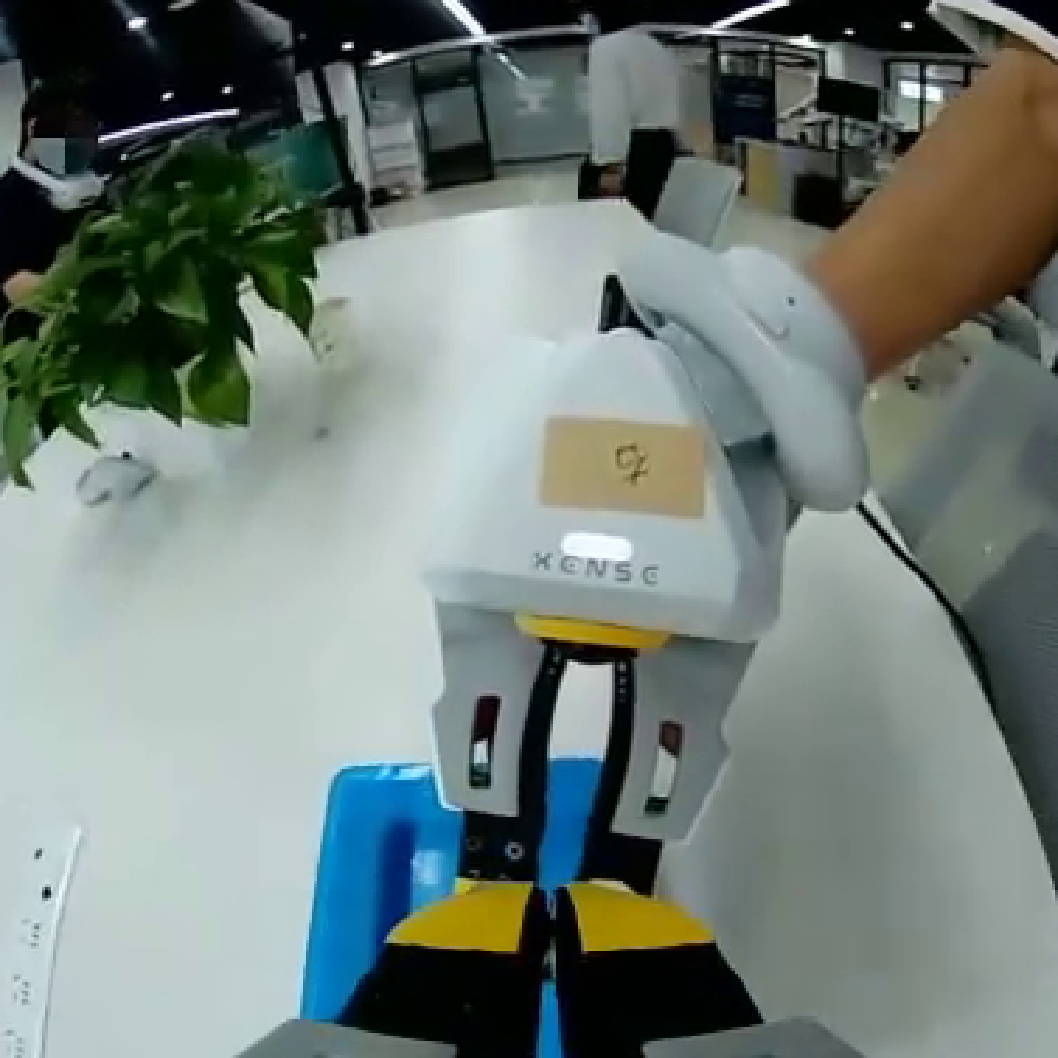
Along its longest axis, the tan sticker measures 2.5 centimetres.
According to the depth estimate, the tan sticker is 8.8 centimetres from the camera.
